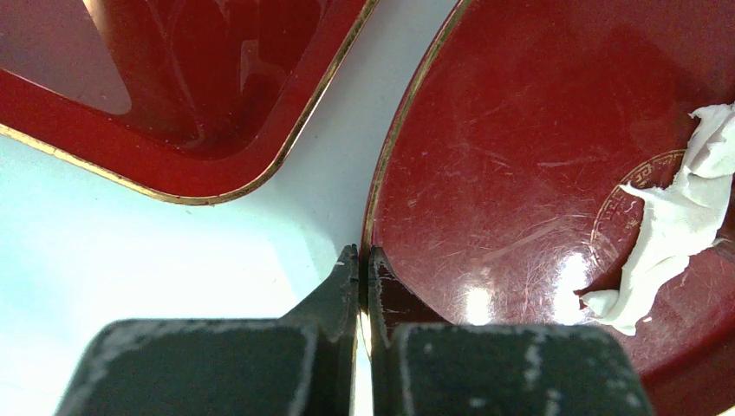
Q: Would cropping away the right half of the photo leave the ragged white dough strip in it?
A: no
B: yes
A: A
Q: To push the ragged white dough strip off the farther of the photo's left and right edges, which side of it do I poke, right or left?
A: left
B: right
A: B
